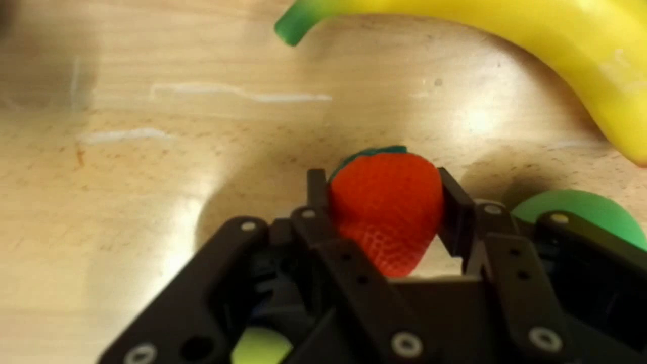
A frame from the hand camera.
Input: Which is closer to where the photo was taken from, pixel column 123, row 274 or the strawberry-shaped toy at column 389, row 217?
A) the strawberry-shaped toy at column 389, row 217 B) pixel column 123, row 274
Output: A
